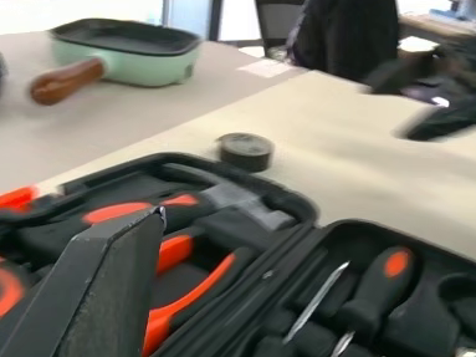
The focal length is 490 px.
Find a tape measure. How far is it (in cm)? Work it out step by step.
Location: (245, 151)
Edges: (219, 145), (271, 158)
Size in pixels = sqrt((271 - 219)**2 + (158 - 145)**2) = 54 px
Actual size ~ 4.8 cm
Depth = focal length * actual size / size in pixels = 490 * 4.8 / 54 = 43.6 cm
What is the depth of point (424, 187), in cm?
47.3
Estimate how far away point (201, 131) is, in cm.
50.5
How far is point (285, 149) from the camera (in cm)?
49.9
